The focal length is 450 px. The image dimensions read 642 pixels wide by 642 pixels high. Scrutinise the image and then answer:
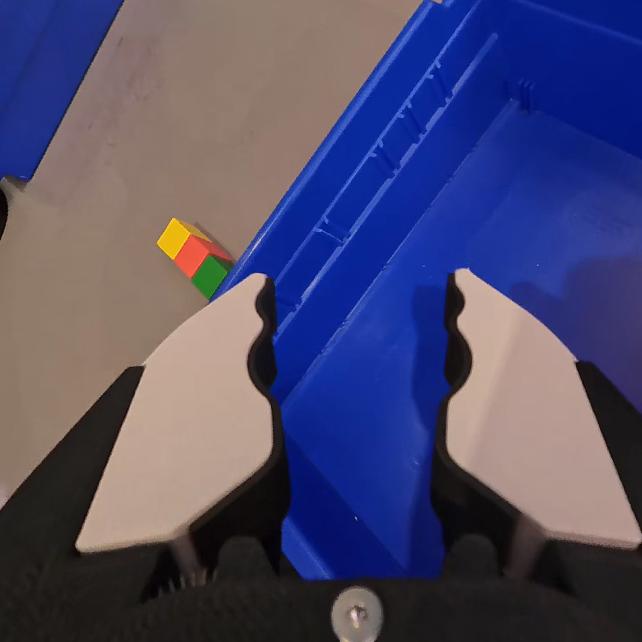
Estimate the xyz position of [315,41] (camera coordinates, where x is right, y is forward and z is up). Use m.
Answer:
(-0.003, 0.349, 0.223)

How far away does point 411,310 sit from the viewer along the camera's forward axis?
27.6 centimetres

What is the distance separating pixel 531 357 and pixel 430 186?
200mm

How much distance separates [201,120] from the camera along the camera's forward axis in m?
0.399

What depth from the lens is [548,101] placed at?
238 mm

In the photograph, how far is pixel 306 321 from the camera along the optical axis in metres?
0.272

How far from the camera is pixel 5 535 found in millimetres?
69

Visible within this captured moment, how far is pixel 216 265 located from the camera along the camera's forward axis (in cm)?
33.3

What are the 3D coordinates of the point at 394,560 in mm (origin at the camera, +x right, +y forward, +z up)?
(43, 262, -135)

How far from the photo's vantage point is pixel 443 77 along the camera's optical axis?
0.217m

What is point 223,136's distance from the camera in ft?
1.258

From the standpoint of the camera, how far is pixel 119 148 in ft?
1.470

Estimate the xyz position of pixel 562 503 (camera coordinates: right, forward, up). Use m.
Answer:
(0.035, 0.064, -0.026)
